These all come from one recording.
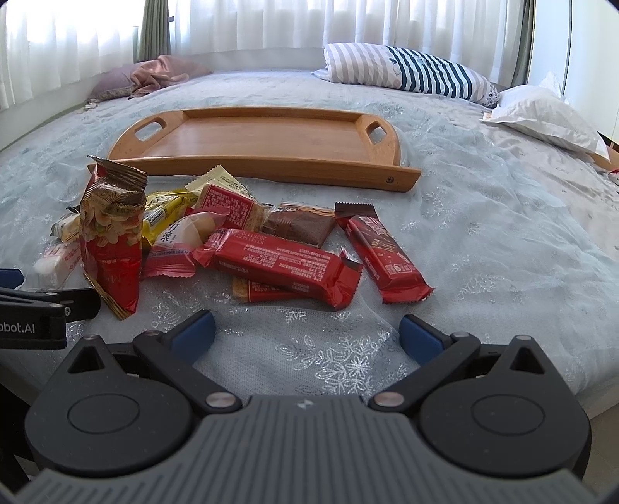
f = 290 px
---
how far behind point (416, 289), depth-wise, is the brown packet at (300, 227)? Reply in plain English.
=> The gap is 1.1 inches.
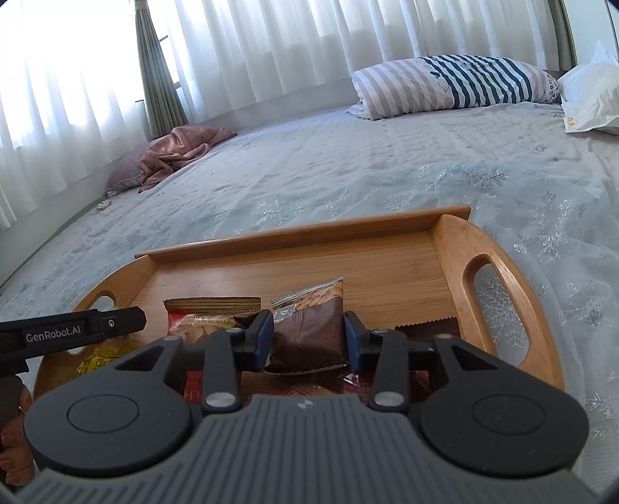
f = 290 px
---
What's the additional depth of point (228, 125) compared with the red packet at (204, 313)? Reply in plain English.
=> Looks like 53.8 inches.
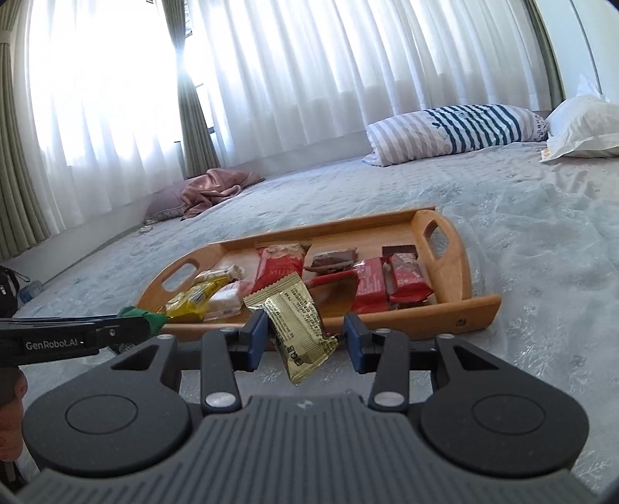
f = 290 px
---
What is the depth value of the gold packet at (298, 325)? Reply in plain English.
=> Looks like 5.4 inches.
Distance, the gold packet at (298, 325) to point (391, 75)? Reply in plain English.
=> Just about 65.2 inches.
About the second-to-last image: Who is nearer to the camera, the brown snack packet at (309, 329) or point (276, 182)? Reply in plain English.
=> The brown snack packet at (309, 329), I think.
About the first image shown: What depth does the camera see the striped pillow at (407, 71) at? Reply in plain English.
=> Looks like 41.7 inches.
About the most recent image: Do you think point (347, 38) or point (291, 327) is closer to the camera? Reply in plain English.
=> Closer: point (291, 327)
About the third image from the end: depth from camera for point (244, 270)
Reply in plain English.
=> 6.2 inches, roughly.
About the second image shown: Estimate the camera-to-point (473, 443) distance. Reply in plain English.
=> Roughly 1.5 inches from the viewpoint.
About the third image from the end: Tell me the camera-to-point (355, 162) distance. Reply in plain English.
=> Approximately 10.4 inches.
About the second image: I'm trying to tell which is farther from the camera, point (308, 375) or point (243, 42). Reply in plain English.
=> Point (243, 42), I'd say.
